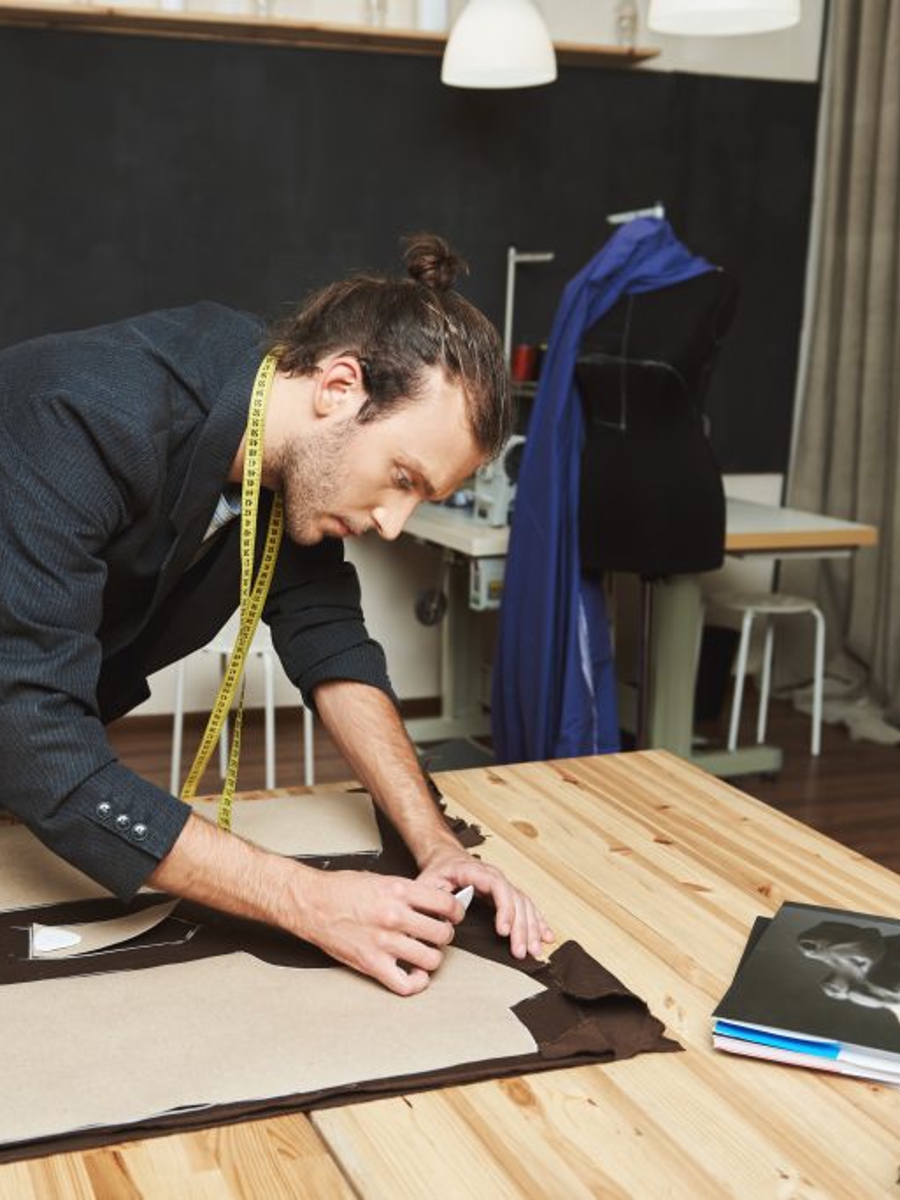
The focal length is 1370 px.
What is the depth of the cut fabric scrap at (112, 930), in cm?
127.3
